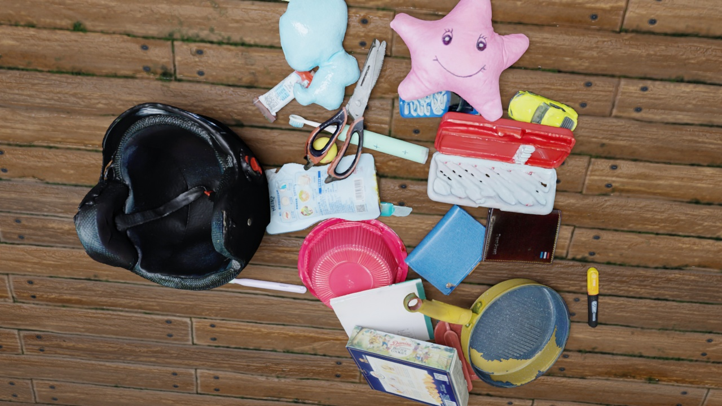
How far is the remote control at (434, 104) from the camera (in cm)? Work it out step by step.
Opposite edges: (400, 114), (475, 109)
Actual size across the line of sight ≈ 11.4 cm
Size in the image = √((475 - 400)² + (114 - 109)²) = 75 px
Focal length ≈ 520 px
Distance from the camera = focal length · actual size / size in the image = 520 · 11.4 / 75 = 79.0 cm
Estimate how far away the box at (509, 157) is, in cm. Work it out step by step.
Opposite edges: (435, 138), (567, 156)
Actual size across the line of sight ≈ 20.5 cm
Size in the image = √((567 - 435)² + (156 - 138)²) = 133 px
Distance from the camera = focal length · actual size / size in the image = 520 · 20.5 / 133 = 80.2 cm
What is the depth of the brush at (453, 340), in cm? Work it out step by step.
Opposite edges: (448, 322), (469, 391)
Actual size across the line of sight ≈ 13.0 cm
Size in the image = √((469 - 448)² + (391 - 322)²) = 72 px
Distance from the camera = focal length · actual size / size in the image = 520 · 13.0 / 72 = 93.9 cm
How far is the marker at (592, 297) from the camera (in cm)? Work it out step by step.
Opposite edges: (593, 267), (593, 327)
Actual size across the line of sight ≈ 10.6 cm
Size in the image = 327 - 267 = 60 px
Distance from the camera = focal length · actual size / size in the image = 520 · 10.6 / 60 = 91.9 cm
